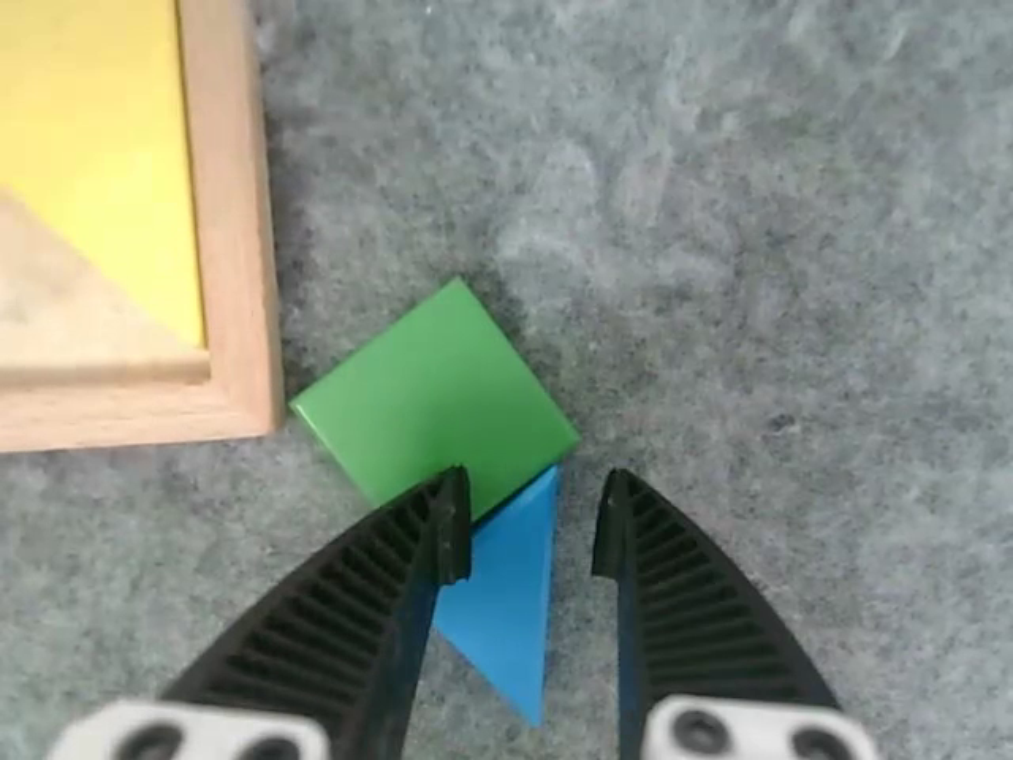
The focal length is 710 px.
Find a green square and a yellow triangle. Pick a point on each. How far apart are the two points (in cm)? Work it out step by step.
Green square: pixel (437, 395), depth: about 12.0 cm
Yellow triangle: pixel (92, 122), depth: about 11.0 cm
Gap across the image: about 6.7 cm
Depth gap = 12.0 - 11.0 = 1.0 cm
Total distance = sqrt(gap across the image^2 + depth gap^2) = sqrt(6.7^2 + 1.0^2) = 6.8 cm
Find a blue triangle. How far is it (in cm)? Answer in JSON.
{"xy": [494, 613], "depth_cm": 12.6}
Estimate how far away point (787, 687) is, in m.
0.08
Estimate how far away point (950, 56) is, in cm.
12.9
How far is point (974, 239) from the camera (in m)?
0.13
